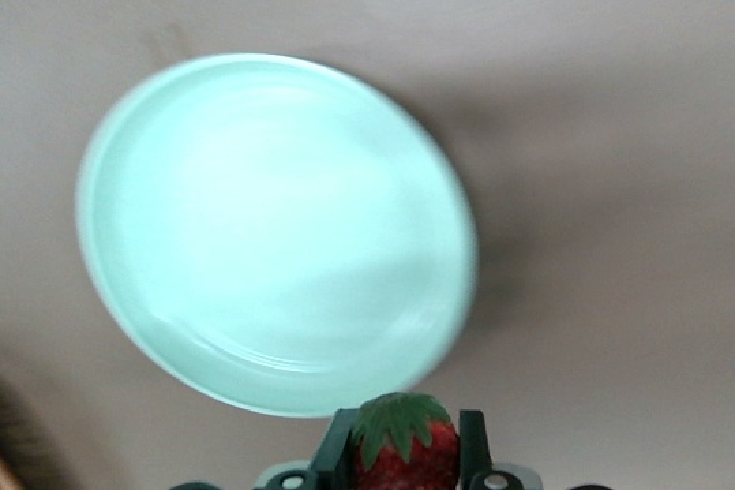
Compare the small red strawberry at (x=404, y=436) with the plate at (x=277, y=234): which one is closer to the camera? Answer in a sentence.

The nearer one is the small red strawberry.

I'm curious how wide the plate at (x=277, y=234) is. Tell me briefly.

Best guess: 19.9 cm.

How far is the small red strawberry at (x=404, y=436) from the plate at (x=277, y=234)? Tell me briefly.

Around 17.8 cm, point to point.

